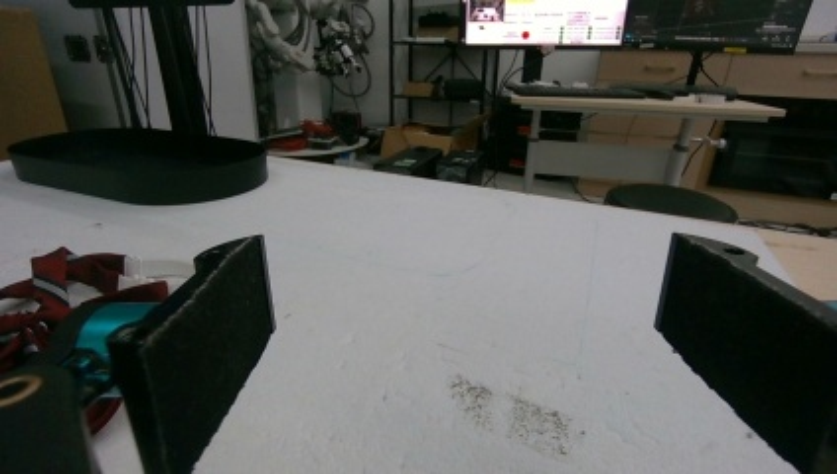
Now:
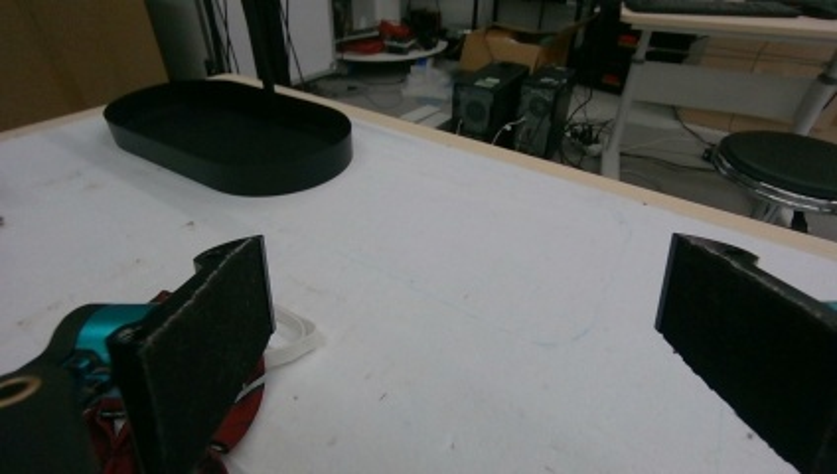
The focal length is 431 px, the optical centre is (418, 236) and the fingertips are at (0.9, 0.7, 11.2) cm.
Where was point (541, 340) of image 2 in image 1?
[436, 273]
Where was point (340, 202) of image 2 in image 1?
[254, 205]
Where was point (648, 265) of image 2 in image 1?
[530, 226]
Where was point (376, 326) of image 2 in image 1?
[283, 275]
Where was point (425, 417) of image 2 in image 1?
[328, 324]
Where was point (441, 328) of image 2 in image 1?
[345, 272]
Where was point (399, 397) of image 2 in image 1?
[304, 315]
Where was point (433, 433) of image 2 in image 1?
[335, 333]
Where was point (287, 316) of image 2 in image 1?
[189, 266]
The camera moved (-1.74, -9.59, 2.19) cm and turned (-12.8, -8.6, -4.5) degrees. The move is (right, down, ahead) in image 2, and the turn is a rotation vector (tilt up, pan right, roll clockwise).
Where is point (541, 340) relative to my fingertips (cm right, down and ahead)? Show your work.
Match in image 1: (436, 273)
Lens distortion: small
With the camera's turn undone = (436, 273) rotated by (12.8, 8.6, 4.5) degrees = (503, 180)
Parallax in y = 180 − 340 = -160 px
Pixels from centre = 180 − 236 = -56 px
Depth = (focal length × move down − pixels from centre × move ahead) / parallax = (431 × (-9.59) − (-56) × 2.19) / (-160) = (-4133.29 − (-122.64)) / (-160) = -4010.65 / (-160) = 25.1 cm
Right of the camera = (x − centre x) × depth / focal length = (541 − 418) × 25.1 / 431 = 7.2 cm
Down from the camera = (y − centre y) × depth / focal length = (340 − 236) × 25.1 / 431 = 6.1 cm
From the fingertips = (right, down, depth) − fingertips = (7.2, 6.1, 25.1) − (0.9, 0.7, 11.2) = (6.3, 5.4, 13.9) cm
Is that point where the fingertips would close? no
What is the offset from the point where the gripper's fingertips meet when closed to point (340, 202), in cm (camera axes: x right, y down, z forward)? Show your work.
Match in image 1: (254, 205)
Lens distortion: small
With the camera's turn undone = (254, 205) rotated by (12.8, 8.6, 4.5) degrees = (326, 98)
Parallax in y = 98 − 202 = -104 px
Pixels from centre = 98 − 236 = -138 px
Depth = (focal length × move down − pixels from centre × move ahead) / parallax = (431 × (-9.59) − (-138) × 2.19) / (-104) = (-4133.29 − (-302.22)) / (-104) = -3831.07 / (-104) = 36.8 cm
Right of the camera = (x − centre x) × depth / focal length = (340 − 418) × 36.8 / 431 = -6.7 cm
Down from the camera = (y − centre y) × depth / focal length = (202 − 236) × 36.8 / 431 = -2.9 cm
From the fingertips = (right, down, depth) − fingertips = (-6.7, -2.9, 36.8) − (0.9, 0.7, 11.2) = (-7.6, -3.6, 25.6) cm
Is that point where the fingertips would close? no
